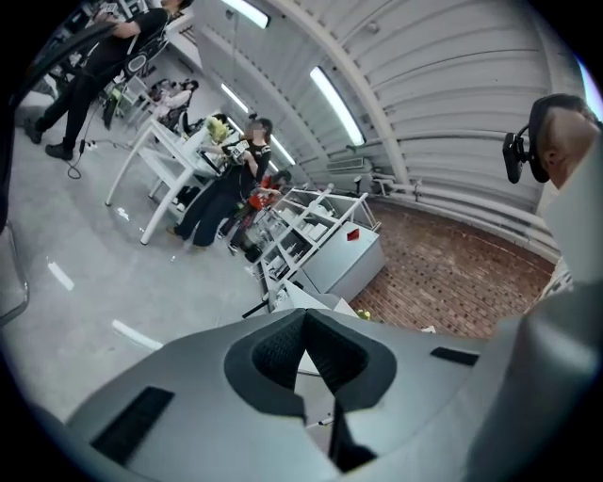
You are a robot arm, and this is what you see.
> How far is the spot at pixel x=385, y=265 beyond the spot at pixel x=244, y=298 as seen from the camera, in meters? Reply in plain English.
About 0.28 meters.
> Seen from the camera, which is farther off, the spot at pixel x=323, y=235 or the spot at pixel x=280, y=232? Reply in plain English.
The spot at pixel x=280, y=232 is the more distant one.
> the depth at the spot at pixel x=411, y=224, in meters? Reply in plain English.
Somewhere near 1.87 meters.
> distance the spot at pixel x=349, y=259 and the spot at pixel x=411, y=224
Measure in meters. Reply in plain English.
Around 1.31 meters, point to point.
